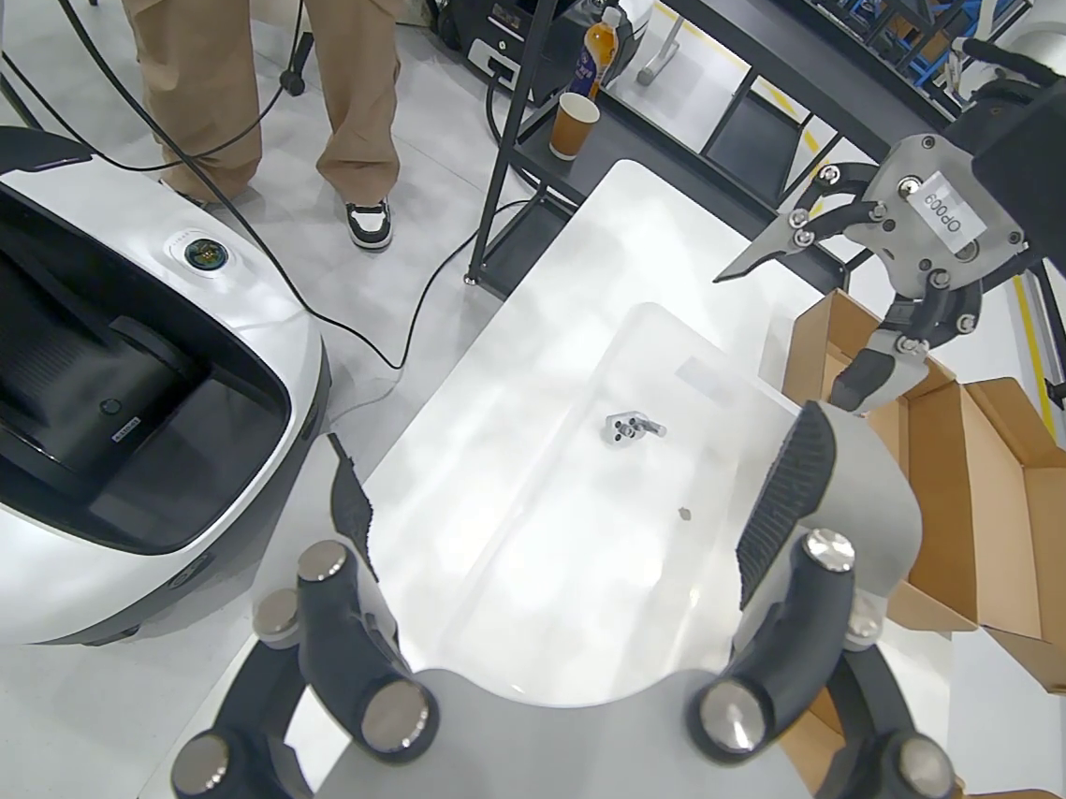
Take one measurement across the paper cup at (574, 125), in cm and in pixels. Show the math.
True size ≈ 10.9 cm
Edges: (567, 160), (581, 94)
Size in pixels = √((581 - 567)² + (160 - 94)²) = 67 px
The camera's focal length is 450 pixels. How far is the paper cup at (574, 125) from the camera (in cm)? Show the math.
Depth = focal length · true size / size in pixels = 450 · 10.9 / 67 = 73.2 cm
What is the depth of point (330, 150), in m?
0.896
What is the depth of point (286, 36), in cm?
117.2
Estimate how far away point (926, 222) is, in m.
0.202
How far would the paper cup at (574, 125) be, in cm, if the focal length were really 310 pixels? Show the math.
Depth = focal length · true size / size in pixels = 310 · 10.9 / 67 = 50.4 cm
